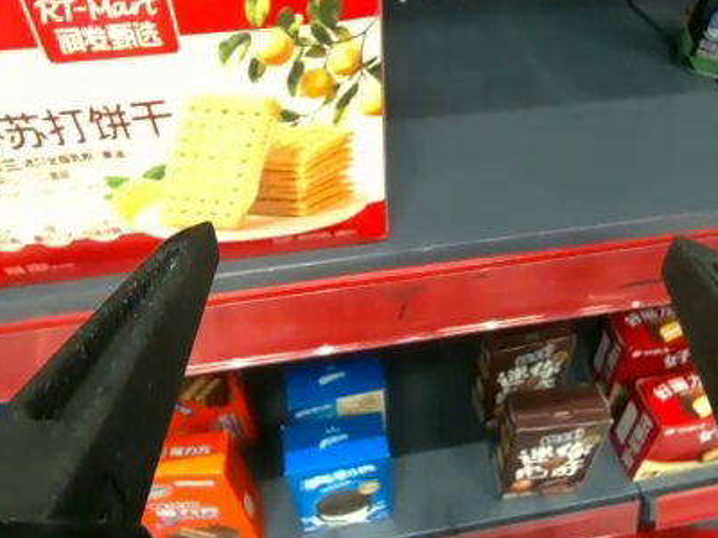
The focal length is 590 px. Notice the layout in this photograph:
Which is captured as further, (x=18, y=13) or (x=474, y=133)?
(x=474, y=133)

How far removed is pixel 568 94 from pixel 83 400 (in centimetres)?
40.6

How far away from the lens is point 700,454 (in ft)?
2.052

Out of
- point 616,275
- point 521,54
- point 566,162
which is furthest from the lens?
point 521,54

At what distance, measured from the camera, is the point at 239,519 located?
567 mm

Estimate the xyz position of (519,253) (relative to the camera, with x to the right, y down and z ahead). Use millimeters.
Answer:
(84, -8, 315)

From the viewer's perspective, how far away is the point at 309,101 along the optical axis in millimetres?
253

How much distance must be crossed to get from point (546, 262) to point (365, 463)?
1.006ft

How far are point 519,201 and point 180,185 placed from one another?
0.592 ft

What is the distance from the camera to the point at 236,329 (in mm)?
306

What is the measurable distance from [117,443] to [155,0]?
7.33 inches

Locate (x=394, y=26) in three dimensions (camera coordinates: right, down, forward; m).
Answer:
(0.028, -0.198, 0.494)

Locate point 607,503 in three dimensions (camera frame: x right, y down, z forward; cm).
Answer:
(26.6, 25.1, 62.6)

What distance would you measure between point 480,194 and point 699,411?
0.404m

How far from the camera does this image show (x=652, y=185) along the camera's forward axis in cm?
34.3

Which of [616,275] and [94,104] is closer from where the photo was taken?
[94,104]

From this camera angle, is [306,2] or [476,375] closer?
[306,2]

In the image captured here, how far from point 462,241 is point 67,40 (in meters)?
0.194

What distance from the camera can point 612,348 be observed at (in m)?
0.641

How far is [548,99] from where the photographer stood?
0.414 metres

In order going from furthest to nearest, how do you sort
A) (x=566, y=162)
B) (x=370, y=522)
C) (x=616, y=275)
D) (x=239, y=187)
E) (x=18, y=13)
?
(x=370, y=522)
(x=566, y=162)
(x=616, y=275)
(x=239, y=187)
(x=18, y=13)

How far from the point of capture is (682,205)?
33.0cm

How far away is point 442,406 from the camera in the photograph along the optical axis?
0.708 metres
